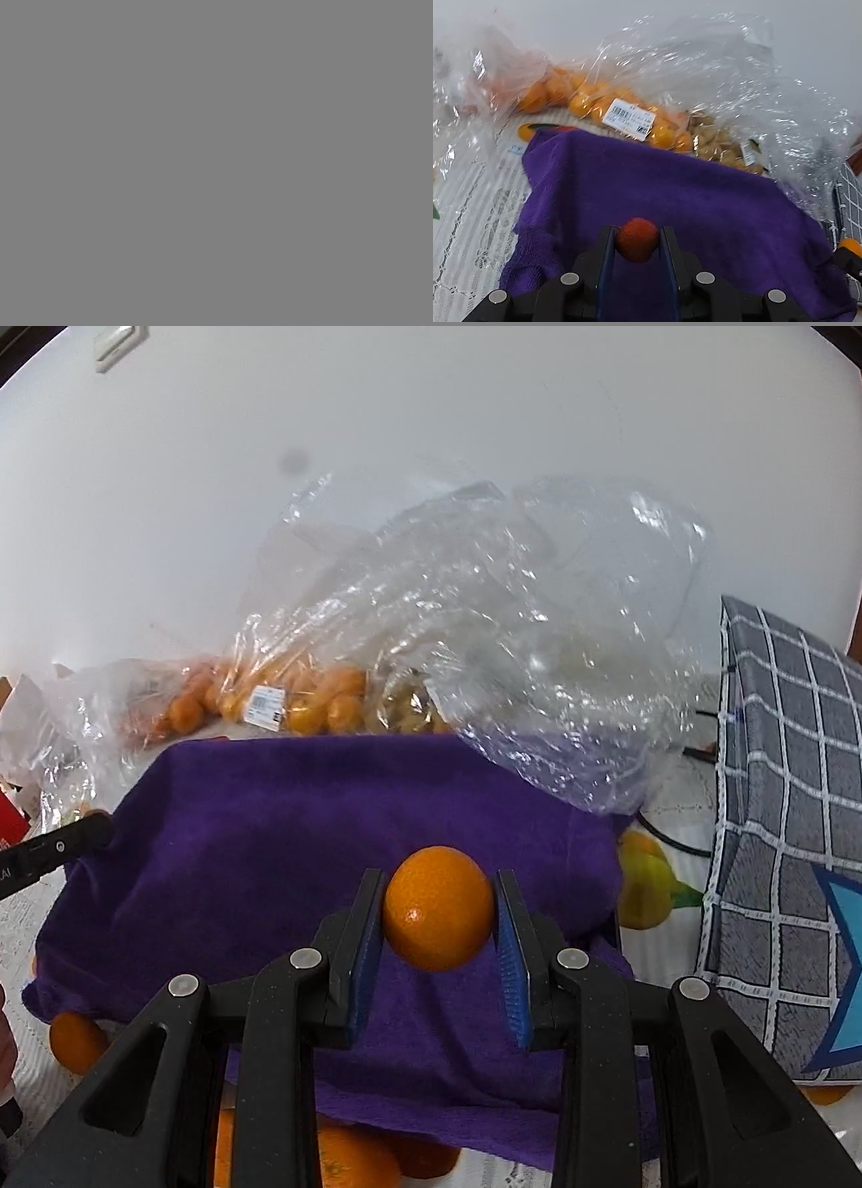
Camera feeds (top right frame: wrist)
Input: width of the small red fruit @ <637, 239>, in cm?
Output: 2
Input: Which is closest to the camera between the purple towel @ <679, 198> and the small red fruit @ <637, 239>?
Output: small red fruit
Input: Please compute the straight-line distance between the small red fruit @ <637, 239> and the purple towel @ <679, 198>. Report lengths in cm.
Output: 14
